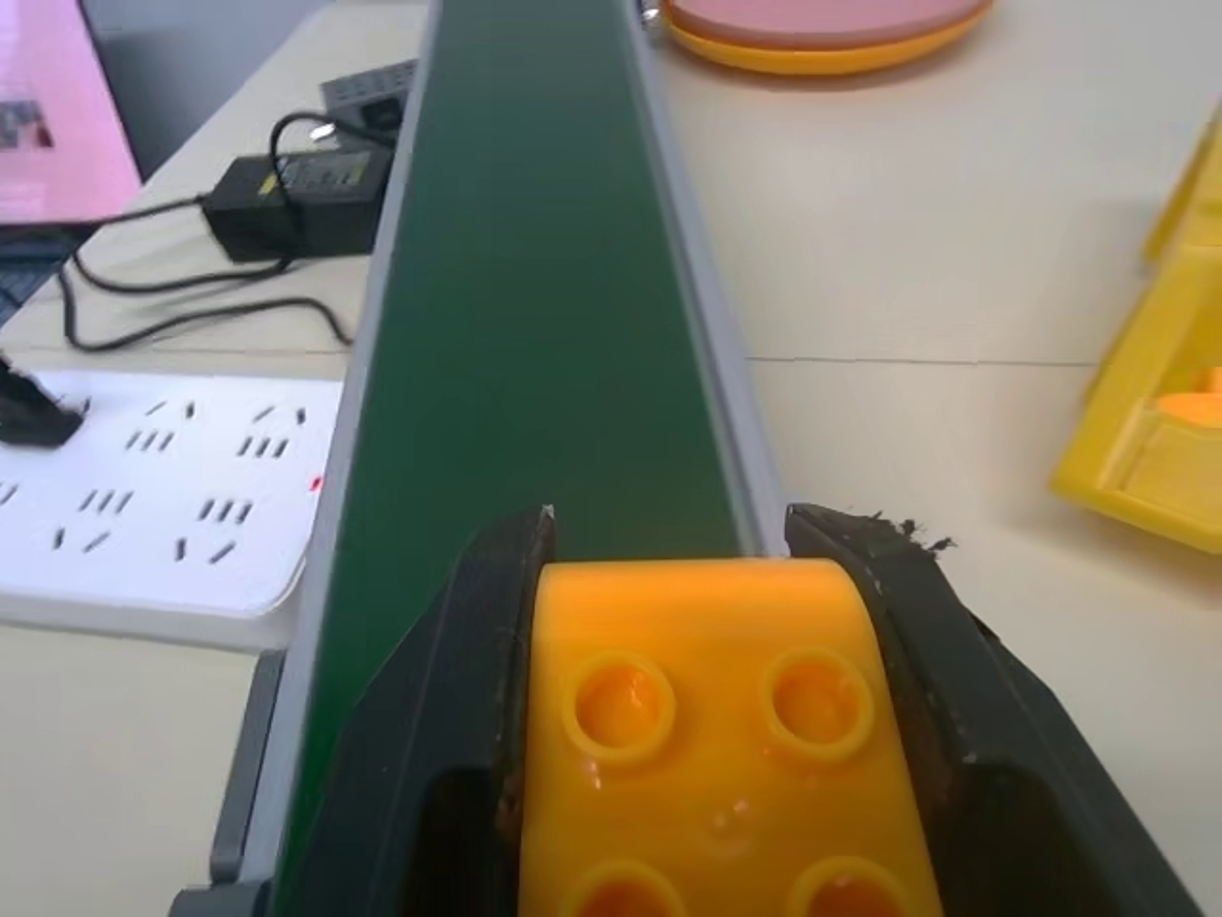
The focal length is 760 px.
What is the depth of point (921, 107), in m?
0.394
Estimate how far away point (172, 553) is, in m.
0.231
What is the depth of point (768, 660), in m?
0.070
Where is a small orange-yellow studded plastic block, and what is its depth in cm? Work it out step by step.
Pixel: (716, 736)
Opposite edges: (531, 738), (898, 738)
Size in the image = 898 − 531 = 367 px
True size ≈ 3.2 cm
Distance = focal length × true size ÷ size in the image = 760 × 3.2 ÷ 367 = 6.6 cm
